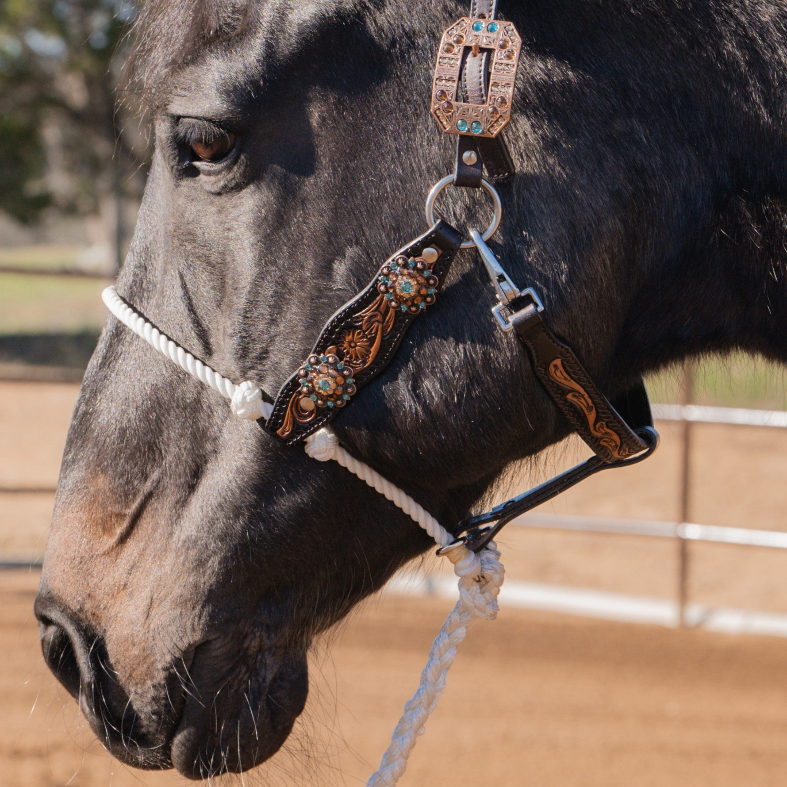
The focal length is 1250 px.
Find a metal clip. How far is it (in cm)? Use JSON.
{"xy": [501, 282], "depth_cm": 90.6}
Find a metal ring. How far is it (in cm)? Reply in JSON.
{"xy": [488, 190], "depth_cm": 90.8}
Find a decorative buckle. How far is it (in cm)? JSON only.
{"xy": [498, 78], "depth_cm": 88.4}
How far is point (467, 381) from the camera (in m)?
0.93
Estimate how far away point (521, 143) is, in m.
0.91
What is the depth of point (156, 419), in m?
0.98
